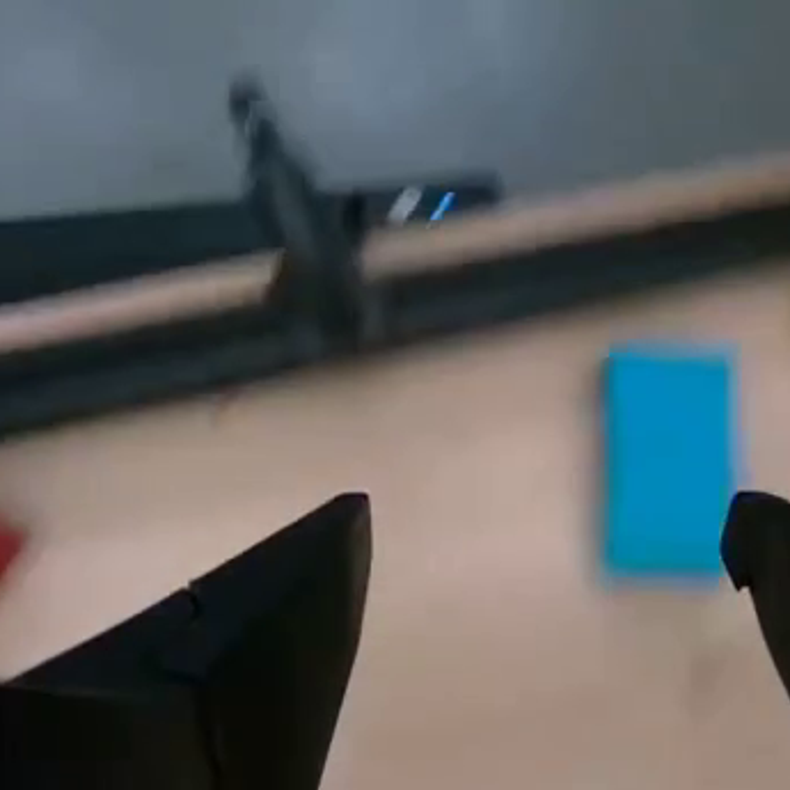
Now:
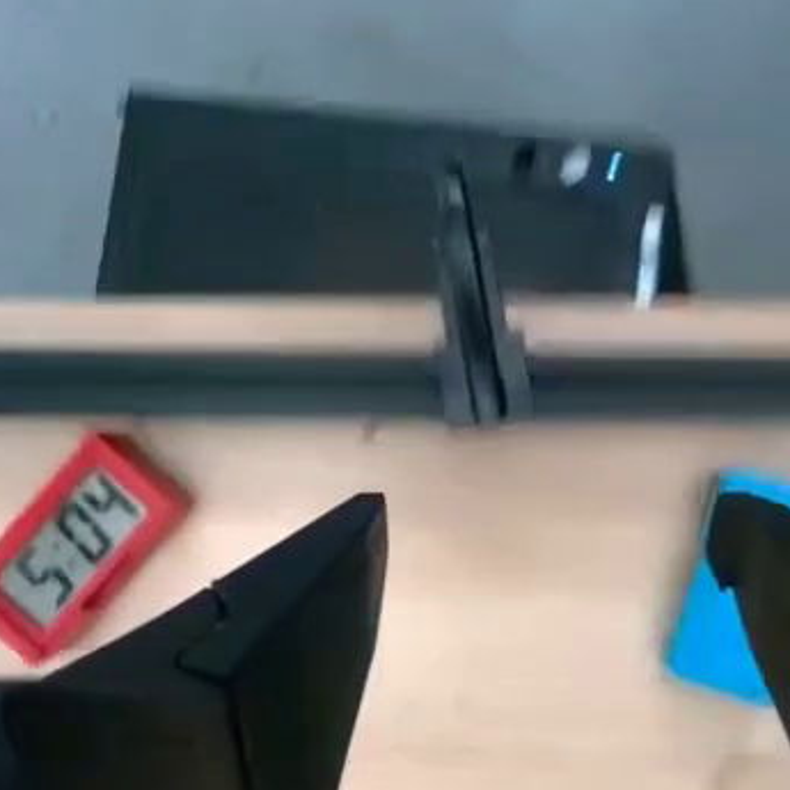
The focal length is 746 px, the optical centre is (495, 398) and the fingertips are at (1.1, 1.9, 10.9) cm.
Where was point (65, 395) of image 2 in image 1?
out of view
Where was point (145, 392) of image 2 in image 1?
out of view
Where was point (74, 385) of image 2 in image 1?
out of view
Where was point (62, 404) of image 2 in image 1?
out of view
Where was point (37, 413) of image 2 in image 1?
out of view
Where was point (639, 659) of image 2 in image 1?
[576, 558]
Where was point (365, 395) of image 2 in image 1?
[205, 360]
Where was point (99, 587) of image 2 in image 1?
out of view
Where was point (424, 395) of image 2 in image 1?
[270, 346]
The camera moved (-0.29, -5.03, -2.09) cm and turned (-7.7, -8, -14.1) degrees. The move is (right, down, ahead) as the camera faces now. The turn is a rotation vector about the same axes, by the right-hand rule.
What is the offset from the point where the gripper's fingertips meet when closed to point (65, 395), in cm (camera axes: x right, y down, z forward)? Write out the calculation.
Match in image 1: out of view, so can't triangulate
Depth by eye ≈ 21.9 cm
Right of the camera = (x - centre x) · depth / focal length = (65 - 495) · 21.9 / 746 = -12.6 cm
Down from the camera = (y - centre y) · depth / focal length = (395 - 398) · 21.9 / 746 = -0.1 cm
From the fingertips = (right, down, depth) - fingertips = (-12.6, -0.1, 21.9) - (1.1, 1.9, 10.9) = (-13.7, -2.0, 11.0) cm
If I closed now, would that point be between the fingertips? no
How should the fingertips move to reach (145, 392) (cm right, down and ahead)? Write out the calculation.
Match in image 1: out of view, so can't triangulate
Depth by eye ≈ 21.9 cm
Right of the camera = (x - centre x) · depth / focal length = (145 - 495) · 21.9 / 746 = -10.3 cm
Down from the camera = (y - centre y) · depth / focal length = (392 - 398) · 21.9 / 746 = -0.2 cm
From the fingertips = (right, down, depth) - fingertips = (-10.3, -0.2, 21.9) - (1.1, 1.9, 10.9) = (-11.4, -2.1, 11.0) cm
If I closed now, would that point be between the fingertips? no
